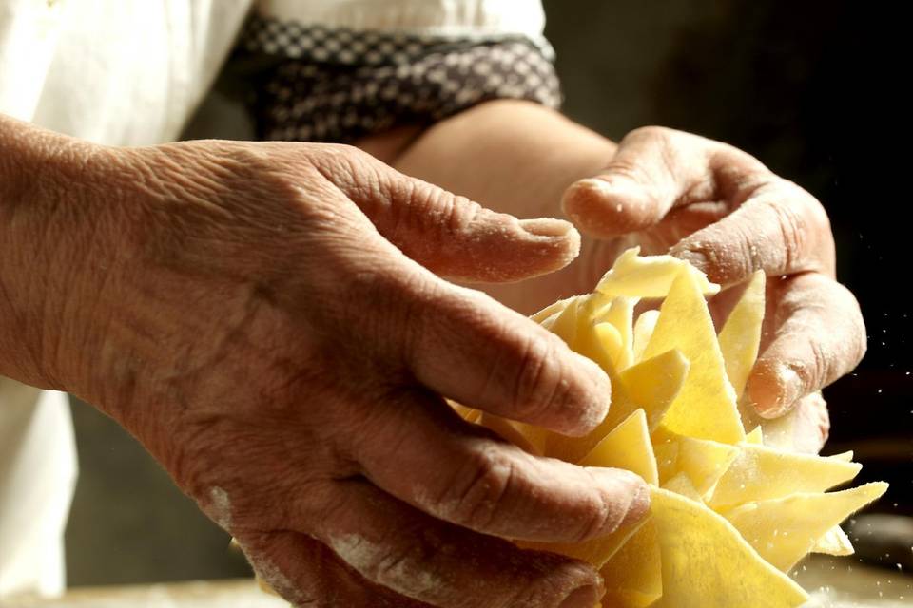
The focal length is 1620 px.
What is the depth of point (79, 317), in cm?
39.3
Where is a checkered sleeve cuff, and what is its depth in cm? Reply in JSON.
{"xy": [381, 78], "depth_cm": 66.2}
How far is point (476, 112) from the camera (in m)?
0.66
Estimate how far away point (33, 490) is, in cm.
64.2
